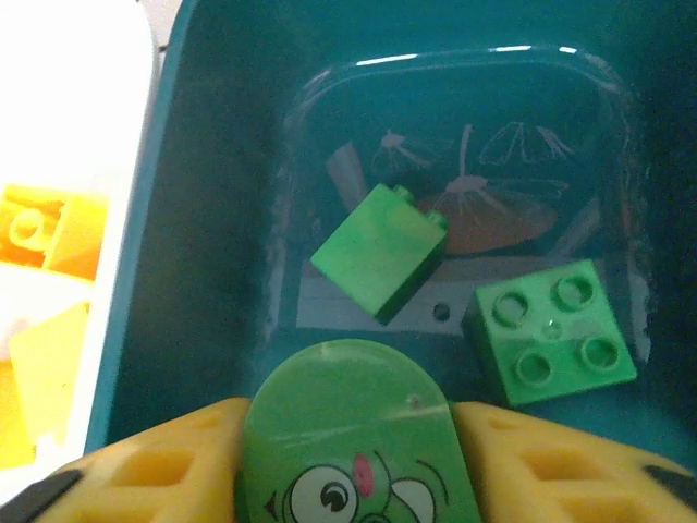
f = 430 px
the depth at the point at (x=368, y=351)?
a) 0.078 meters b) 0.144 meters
a
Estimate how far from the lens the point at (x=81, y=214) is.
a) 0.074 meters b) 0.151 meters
b
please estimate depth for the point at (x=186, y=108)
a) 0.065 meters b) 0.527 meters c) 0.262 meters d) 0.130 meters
d
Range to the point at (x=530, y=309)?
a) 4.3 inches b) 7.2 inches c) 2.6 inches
a
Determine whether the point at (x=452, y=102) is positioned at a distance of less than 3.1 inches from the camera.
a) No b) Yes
a
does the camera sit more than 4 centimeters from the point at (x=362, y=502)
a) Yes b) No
a
